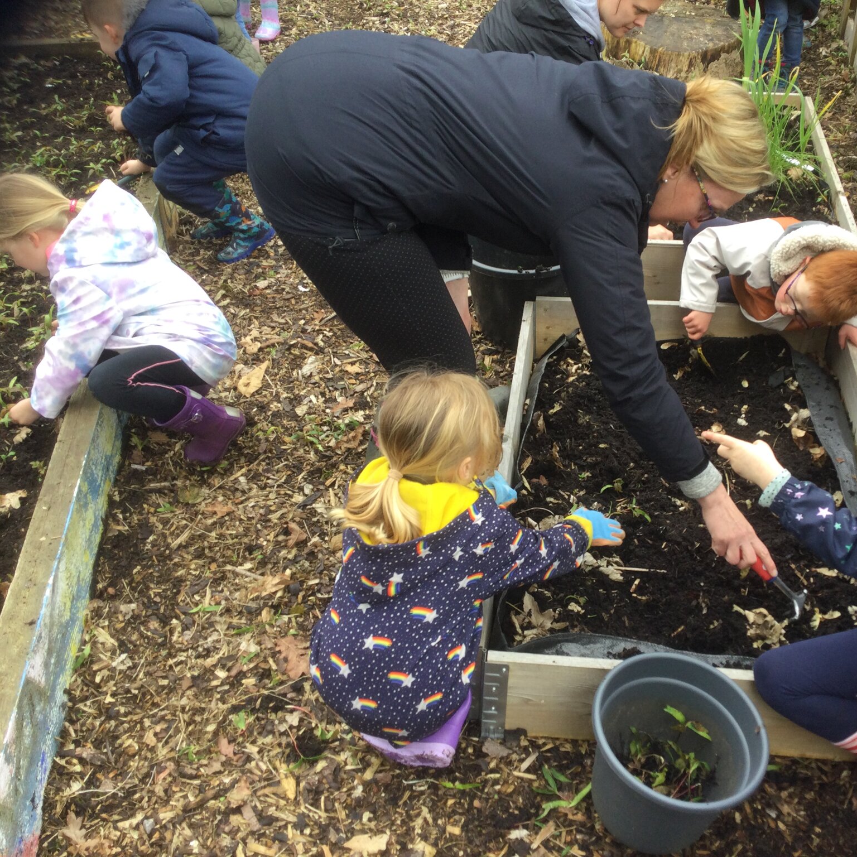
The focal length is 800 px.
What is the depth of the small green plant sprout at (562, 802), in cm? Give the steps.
Opposite edges: (542, 767), (542, 822)
Actual size ~ 14.5 cm
Apparent size = 822 - 767 = 55 px
Depth = focal length * actual size / apparent size = 800 * 14.5 / 55 = 210.9 cm
